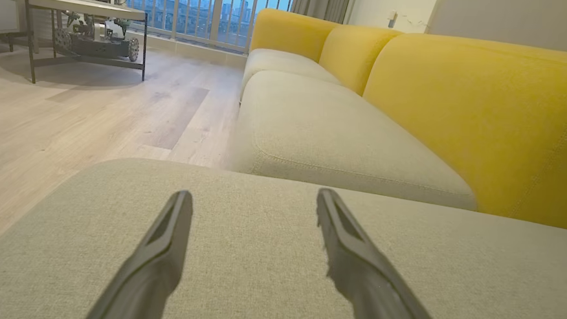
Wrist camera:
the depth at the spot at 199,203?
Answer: Approximately 38 centimeters.
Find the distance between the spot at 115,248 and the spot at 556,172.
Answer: 85 centimeters or so.
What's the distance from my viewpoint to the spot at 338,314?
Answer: The spot at 338,314 sits about 27 centimeters away.
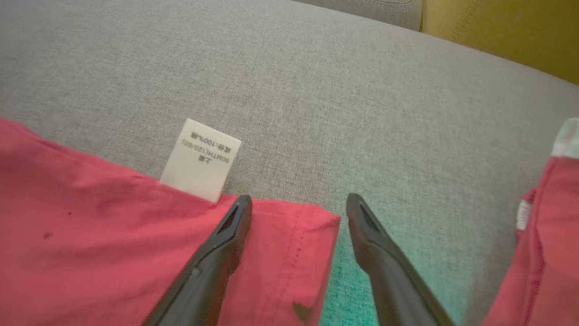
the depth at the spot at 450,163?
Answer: Approximately 15 centimeters.
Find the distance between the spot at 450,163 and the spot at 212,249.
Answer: 16 centimeters or so.
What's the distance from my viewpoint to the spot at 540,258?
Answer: The spot at 540,258 sits about 9 centimeters away.
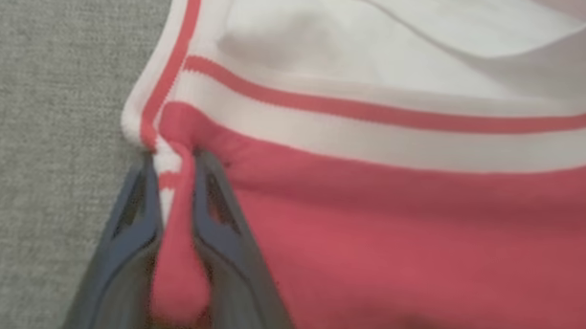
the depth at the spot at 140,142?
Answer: Approximately 10 centimeters.
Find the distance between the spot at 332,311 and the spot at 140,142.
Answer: 5 centimeters or so.
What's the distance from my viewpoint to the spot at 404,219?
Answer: The spot at 404,219 sits about 11 centimeters away.
